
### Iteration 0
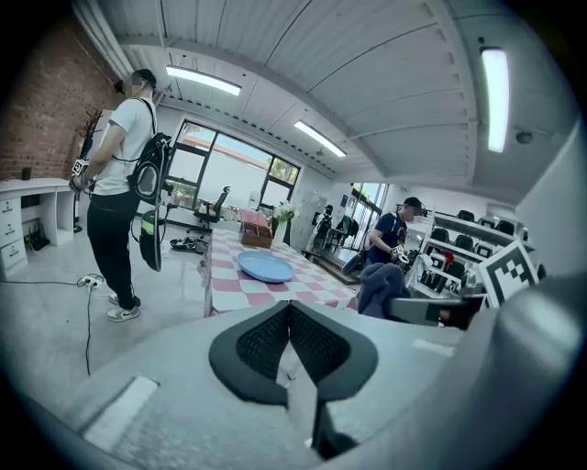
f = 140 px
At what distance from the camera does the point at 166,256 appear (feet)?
5.1
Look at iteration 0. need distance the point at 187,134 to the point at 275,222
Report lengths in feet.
11.7
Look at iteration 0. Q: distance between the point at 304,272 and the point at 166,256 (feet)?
6.6

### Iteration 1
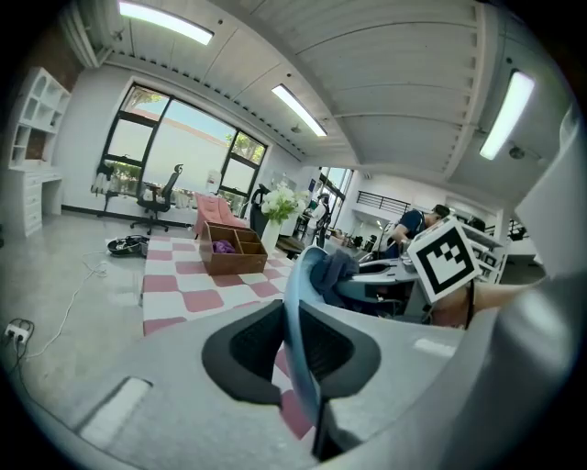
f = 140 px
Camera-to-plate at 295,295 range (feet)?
0.3
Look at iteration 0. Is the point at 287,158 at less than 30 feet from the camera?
Yes.
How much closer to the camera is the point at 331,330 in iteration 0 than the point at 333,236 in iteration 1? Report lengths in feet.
19.0
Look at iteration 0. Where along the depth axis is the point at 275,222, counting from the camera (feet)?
4.0
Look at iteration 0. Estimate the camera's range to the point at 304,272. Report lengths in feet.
2.3
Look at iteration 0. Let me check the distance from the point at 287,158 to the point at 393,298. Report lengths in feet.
14.0
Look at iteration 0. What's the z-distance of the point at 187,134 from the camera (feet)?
8.2
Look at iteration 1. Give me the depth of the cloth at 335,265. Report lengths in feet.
0.6
